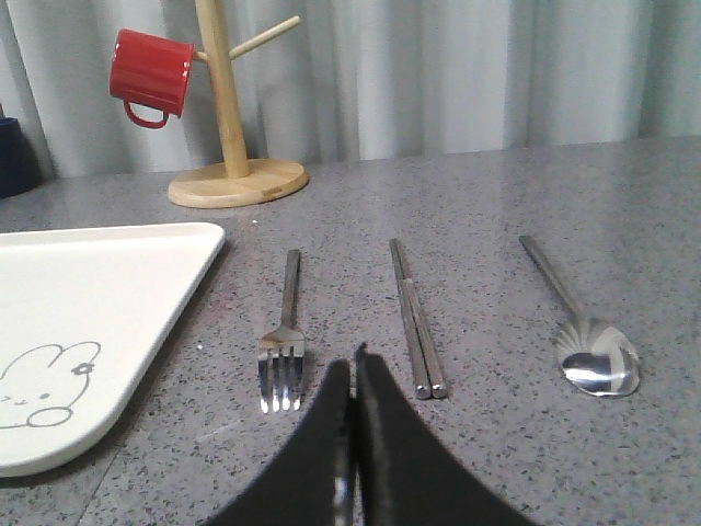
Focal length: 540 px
[INFO] the spoon seen at (x=597, y=358) z-depth: 10 inches.
[INFO] the spoon seen at (x=597, y=358) sideways distance from gripper: 5 inches right.
[INFO] the white plate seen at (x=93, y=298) left/right of gripper: Left.
[INFO] fingers to the white plate forward along the approach axis: 9 inches.
[INFO] the fork approach depth from the jaw tips: 6 inches.
[INFO] lateral correction for the fork: Left.
